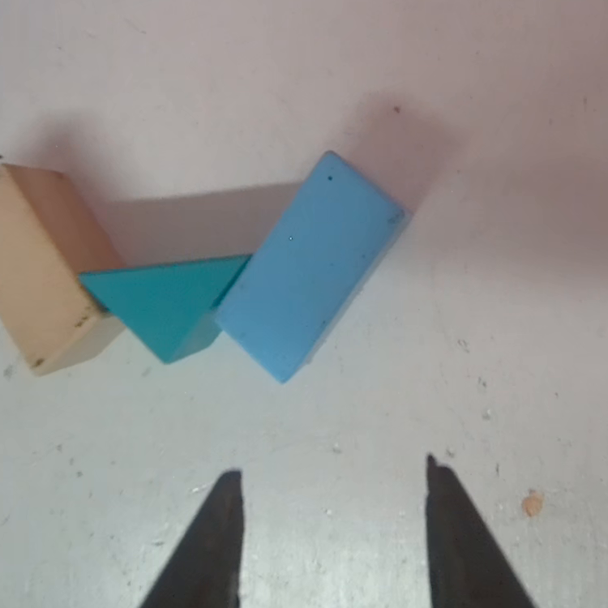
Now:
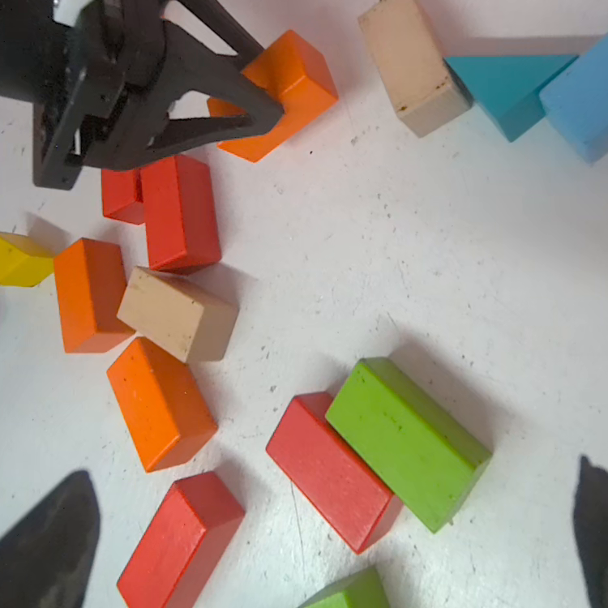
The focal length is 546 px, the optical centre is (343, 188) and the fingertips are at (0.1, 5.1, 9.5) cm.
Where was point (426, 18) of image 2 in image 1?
[42, 216]
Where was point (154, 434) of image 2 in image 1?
out of view
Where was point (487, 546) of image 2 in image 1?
out of view
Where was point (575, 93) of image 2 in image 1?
[256, 314]
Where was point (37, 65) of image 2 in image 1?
out of view
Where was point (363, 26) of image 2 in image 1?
out of view
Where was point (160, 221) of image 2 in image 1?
out of view
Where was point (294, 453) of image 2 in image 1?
out of view
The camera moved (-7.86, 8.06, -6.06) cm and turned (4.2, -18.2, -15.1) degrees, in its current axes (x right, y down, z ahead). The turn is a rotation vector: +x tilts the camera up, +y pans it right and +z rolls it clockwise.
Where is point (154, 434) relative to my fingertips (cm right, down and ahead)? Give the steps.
Same point in image 1: out of view, so can't triangulate
Depth by eye ≈ 28.1 cm
Right of the camera ≈ -9.7 cm
Down from the camera ≈ 11.8 cm
From the fingertips = (right, down, depth) - fingertips = (-9.7, 11.8, 28.1) - (0.1, 5.1, 9.5) = (-9.8, 6.7, 18.6) cm
Between the fingers? no
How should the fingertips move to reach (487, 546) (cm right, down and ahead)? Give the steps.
Same point in image 1: out of view, so can't triangulate
Depth by eye ≈ 22.6 cm
Right of the camera ≈ 6.0 cm
Down from the camera ≈ 13.8 cm
From the fingertips = (right, down, depth) - fingertips = (6.0, 13.8, 22.6) - (0.1, 5.1, 9.5) = (5.9, 8.7, 13.1) cm
Between the fingers? no
